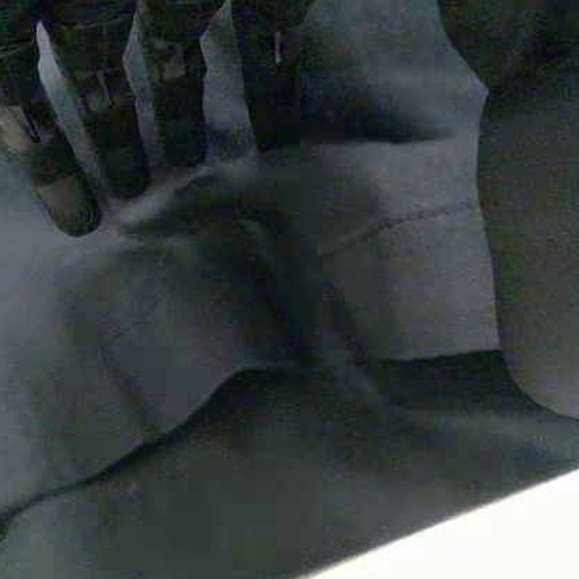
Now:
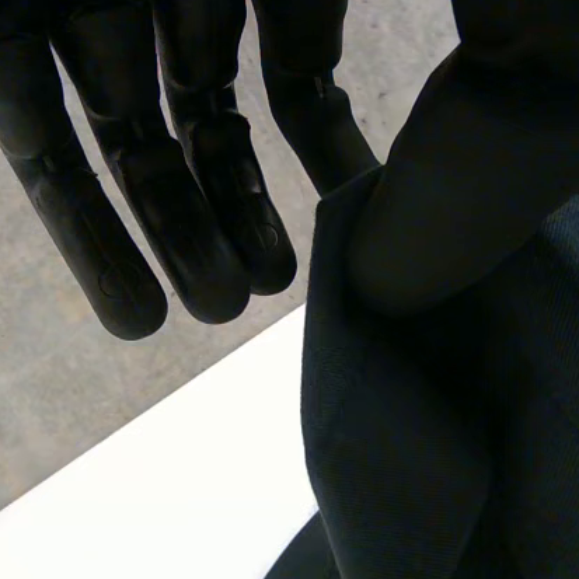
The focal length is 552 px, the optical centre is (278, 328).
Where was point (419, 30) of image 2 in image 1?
out of view
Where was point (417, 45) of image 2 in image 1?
out of view
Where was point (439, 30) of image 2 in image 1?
out of view
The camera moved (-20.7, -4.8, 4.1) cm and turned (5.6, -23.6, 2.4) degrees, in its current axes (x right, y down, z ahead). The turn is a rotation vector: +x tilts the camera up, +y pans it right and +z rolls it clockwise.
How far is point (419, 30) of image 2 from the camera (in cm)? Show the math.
Same point in image 1: out of view, so can't triangulate
Estimated depth ≈ 67.8 cm
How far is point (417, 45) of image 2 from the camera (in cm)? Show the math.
Same point in image 1: out of view, so can't triangulate
Estimated depth ≈ 68.3 cm
